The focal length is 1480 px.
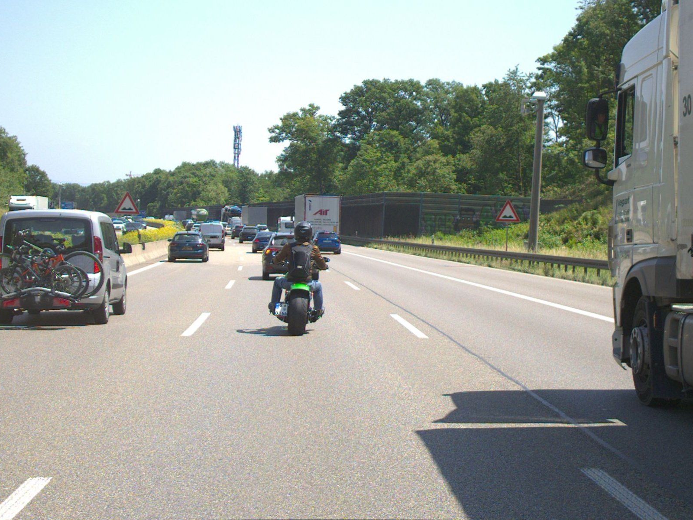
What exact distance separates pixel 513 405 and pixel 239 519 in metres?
5.83

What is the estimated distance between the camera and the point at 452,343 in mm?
20194

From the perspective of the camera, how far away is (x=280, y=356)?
1809 centimetres

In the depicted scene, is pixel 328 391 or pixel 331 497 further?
pixel 328 391

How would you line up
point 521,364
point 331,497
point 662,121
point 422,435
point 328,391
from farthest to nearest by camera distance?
point 521,364, point 328,391, point 662,121, point 422,435, point 331,497

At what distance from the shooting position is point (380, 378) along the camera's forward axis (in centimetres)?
1545

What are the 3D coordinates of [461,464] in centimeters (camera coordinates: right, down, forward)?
(76, 135, 987)

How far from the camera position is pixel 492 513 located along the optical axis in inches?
318

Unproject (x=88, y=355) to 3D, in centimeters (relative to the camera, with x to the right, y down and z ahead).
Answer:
(-312, 115, 1792)

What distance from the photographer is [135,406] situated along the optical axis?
504 inches

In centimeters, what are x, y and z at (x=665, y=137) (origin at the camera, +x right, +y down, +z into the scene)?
(270, -103, 1261)

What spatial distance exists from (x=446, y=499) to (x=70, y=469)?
2437mm

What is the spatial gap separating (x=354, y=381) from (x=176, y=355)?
3562mm

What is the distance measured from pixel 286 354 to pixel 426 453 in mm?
8152

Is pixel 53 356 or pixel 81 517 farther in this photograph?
pixel 53 356

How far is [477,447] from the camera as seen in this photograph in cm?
1064

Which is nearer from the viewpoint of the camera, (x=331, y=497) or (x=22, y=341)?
(x=331, y=497)

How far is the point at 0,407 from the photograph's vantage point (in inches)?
495

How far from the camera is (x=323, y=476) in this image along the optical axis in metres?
9.31

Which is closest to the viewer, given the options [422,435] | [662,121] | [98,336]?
[422,435]

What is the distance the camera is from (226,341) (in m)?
20.4

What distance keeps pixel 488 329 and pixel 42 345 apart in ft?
25.1

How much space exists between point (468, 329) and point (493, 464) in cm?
1372
